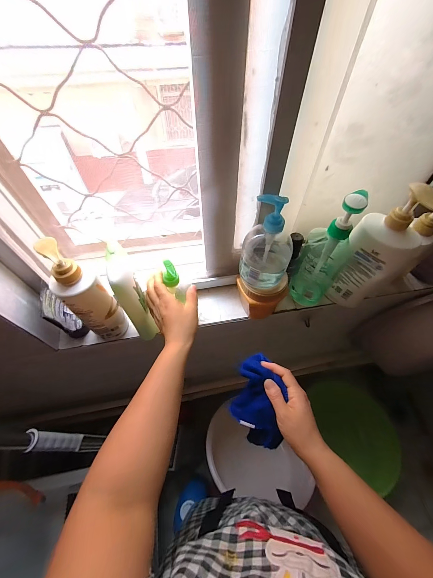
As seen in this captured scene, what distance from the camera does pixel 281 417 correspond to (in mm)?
347

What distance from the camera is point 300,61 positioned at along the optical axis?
0.246 m

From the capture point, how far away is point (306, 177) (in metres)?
0.403

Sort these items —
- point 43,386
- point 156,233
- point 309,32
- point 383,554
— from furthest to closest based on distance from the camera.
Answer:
point 43,386, point 156,233, point 383,554, point 309,32

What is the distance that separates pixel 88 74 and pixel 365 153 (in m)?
0.522

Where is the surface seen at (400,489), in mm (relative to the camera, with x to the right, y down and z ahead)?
(856, 922, 1103)

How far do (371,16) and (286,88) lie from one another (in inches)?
4.33

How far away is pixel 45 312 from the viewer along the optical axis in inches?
16.61

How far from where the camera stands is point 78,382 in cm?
77.2

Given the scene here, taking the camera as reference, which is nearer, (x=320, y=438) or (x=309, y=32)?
(x=309, y=32)

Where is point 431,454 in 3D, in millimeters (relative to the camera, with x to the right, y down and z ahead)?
(1056, 805, 1164)

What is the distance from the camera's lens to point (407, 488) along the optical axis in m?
1.087

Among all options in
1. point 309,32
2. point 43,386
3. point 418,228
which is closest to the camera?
point 309,32

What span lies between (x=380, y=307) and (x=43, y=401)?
3.263ft

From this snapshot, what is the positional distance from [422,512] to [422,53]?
1.629m

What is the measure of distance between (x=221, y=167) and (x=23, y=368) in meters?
0.722

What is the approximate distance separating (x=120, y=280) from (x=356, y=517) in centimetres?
42.5

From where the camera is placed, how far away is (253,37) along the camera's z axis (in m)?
0.253

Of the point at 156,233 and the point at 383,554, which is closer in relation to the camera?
the point at 383,554

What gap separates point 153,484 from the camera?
27.4 cm

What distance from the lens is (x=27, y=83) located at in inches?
18.91

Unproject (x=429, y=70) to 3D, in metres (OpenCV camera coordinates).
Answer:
(0.268, -0.274, 0.299)
